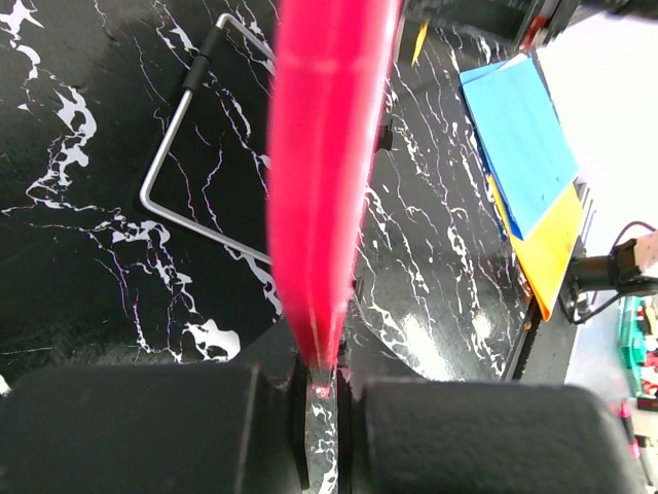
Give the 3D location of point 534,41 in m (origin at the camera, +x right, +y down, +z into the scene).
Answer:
(0.133, -0.137, 0.260)

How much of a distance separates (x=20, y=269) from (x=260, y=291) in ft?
0.438

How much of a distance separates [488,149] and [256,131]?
15.29 inches

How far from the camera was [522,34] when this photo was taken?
0.253 metres

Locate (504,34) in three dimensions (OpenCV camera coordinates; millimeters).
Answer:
(114, -142, 260)

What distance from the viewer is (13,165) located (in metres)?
0.189

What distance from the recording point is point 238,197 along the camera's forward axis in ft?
0.893

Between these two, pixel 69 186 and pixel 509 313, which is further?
pixel 509 313

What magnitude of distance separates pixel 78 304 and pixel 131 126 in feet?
0.340

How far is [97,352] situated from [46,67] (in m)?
0.148

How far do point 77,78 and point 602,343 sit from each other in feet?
3.272

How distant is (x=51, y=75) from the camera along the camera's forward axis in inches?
8.06

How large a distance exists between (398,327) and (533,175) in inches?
16.70

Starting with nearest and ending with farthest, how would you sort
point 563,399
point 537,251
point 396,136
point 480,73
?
point 563,399, point 396,136, point 480,73, point 537,251

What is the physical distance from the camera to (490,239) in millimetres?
536

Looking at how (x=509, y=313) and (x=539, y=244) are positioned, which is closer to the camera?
(x=509, y=313)

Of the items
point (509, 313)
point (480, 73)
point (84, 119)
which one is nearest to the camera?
point (84, 119)

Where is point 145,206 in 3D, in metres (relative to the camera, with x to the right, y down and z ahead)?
(-0.106, -0.025, 0.229)

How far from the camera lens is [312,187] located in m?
0.049

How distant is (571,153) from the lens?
0.769 metres

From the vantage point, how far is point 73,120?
209 millimetres

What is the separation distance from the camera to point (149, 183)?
232 millimetres
